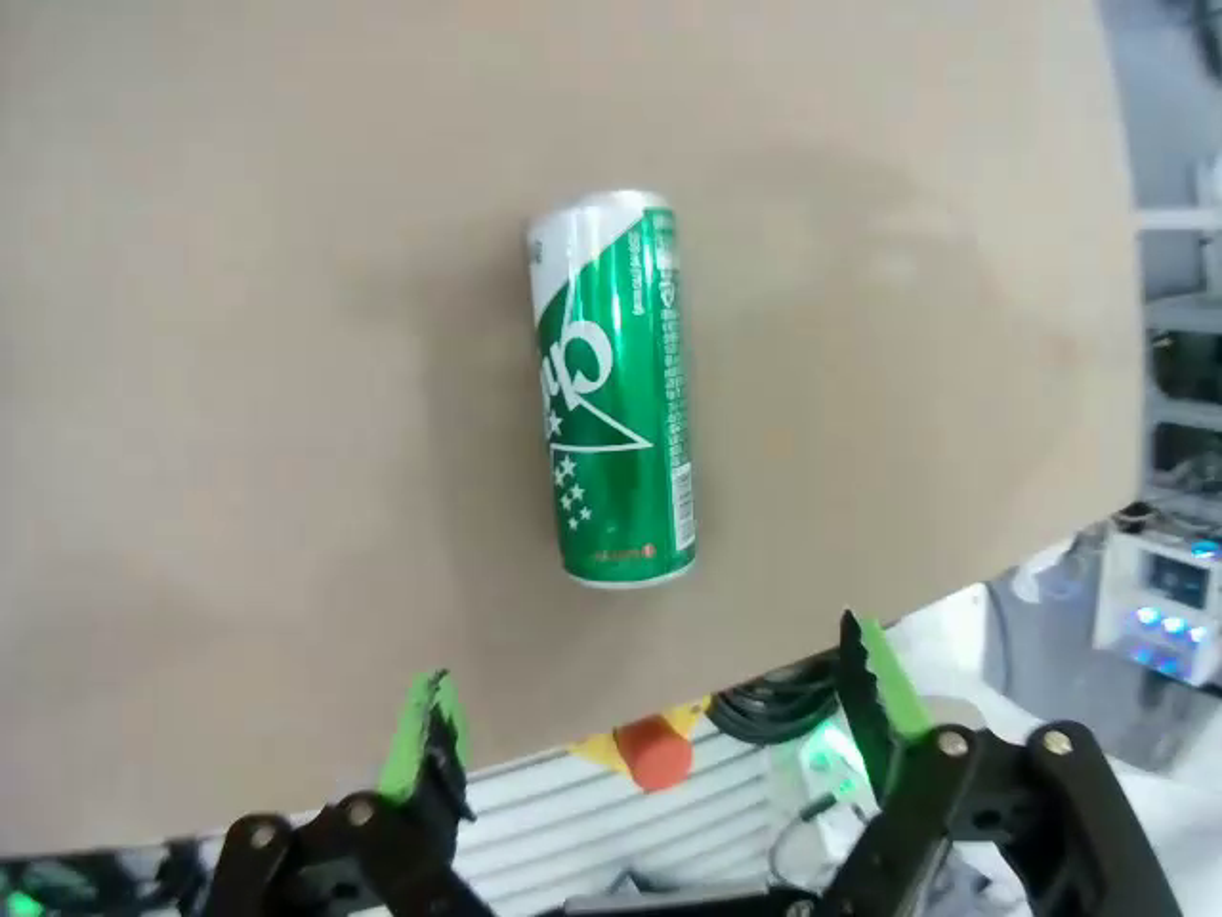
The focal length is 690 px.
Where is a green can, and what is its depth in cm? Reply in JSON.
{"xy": [615, 388], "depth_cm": 22.3}
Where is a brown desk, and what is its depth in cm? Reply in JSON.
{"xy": [228, 289], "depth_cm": 21.5}
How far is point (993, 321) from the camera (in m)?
0.345
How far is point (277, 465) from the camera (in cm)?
23.2
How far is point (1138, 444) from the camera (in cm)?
43.3
